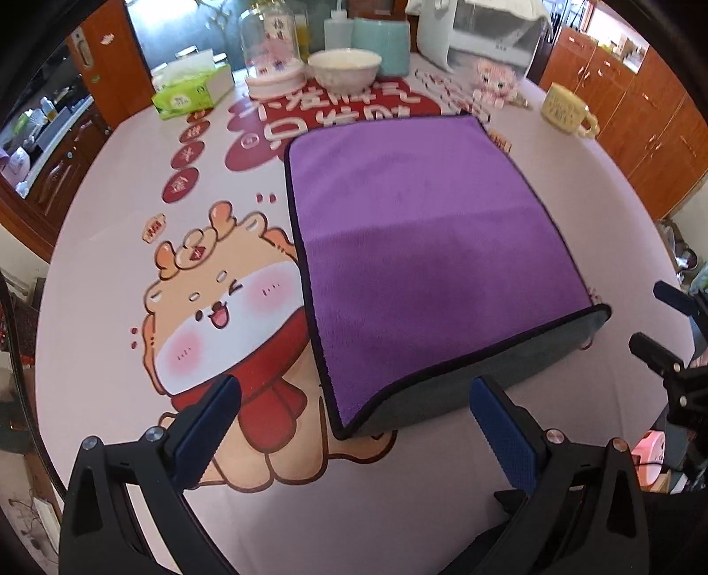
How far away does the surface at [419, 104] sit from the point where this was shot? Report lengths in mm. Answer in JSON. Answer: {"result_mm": 334}
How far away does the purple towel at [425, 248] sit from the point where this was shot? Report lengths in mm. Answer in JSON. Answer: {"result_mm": 229}
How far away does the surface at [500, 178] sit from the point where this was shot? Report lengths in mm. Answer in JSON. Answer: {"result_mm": 269}
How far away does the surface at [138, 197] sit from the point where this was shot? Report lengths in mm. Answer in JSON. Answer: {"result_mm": 267}
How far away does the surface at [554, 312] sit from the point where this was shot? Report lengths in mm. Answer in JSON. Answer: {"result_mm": 208}
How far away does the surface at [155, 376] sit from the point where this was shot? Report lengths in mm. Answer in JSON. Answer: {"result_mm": 188}
